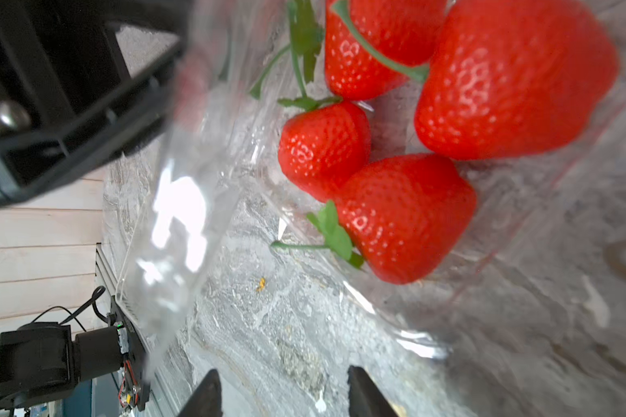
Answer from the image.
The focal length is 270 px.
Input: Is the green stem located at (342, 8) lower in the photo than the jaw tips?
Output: no
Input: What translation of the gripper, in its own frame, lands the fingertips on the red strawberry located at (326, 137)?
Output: right 1.3 cm, then up 7.1 cm, then forward 4.2 cm
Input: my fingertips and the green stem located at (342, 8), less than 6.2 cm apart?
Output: no
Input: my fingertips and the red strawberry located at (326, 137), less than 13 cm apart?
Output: yes
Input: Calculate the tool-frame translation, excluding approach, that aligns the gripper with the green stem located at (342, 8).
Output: right 1.6 cm, then up 10.8 cm
